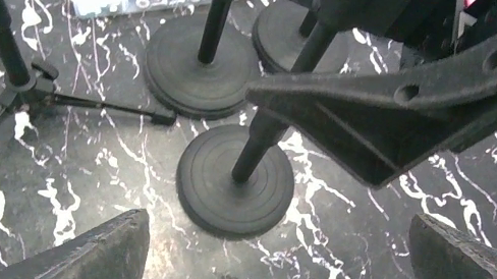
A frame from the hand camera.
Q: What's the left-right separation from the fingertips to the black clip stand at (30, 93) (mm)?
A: Left: 200 millimeters.
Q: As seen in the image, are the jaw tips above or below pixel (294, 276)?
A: Above.
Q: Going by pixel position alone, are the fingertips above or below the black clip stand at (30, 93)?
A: Below.
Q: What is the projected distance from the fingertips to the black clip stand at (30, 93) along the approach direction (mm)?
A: About 187 millimeters.
